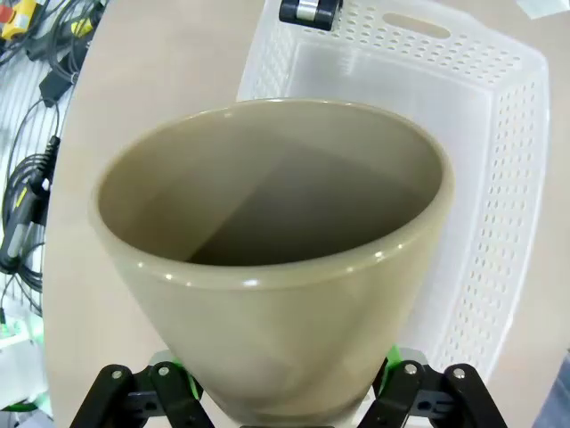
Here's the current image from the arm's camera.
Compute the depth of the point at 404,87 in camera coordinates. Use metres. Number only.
0.246
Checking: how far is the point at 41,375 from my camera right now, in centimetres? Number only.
43.1
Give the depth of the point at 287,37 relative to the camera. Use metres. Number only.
0.237
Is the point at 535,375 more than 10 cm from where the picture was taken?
Yes.
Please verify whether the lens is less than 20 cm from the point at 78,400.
No.
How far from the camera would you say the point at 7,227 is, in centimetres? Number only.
40.4
